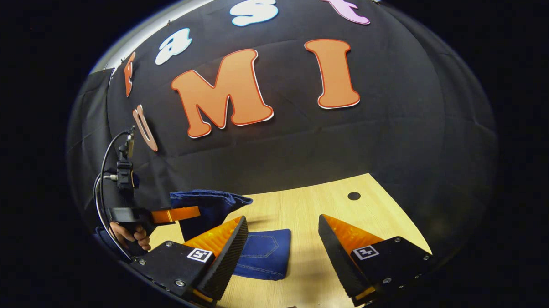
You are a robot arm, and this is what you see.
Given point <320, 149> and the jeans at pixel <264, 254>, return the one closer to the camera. jeans at pixel <264, 254>
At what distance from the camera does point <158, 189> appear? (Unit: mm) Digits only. 701
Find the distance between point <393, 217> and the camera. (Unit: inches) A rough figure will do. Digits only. 13
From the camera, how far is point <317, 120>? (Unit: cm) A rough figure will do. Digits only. 50
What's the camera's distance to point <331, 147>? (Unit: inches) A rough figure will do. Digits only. 22
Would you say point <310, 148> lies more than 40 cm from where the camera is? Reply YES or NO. YES
